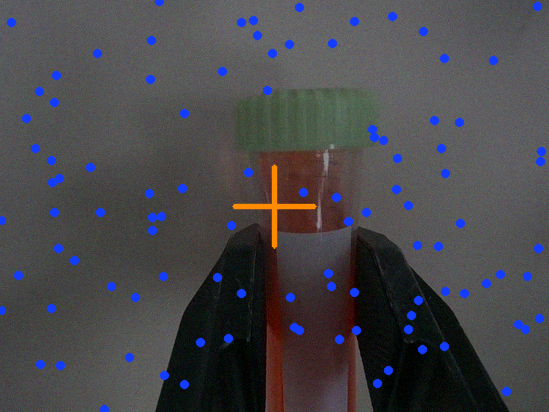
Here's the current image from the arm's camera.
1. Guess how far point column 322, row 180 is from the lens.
3.0 inches
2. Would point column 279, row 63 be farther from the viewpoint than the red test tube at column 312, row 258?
yep
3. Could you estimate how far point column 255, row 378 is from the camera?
2.5 inches
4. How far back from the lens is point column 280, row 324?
3.3 inches
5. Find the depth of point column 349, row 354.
3.4 inches
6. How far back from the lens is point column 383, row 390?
2.6 inches
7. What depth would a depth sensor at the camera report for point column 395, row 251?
3.0 inches
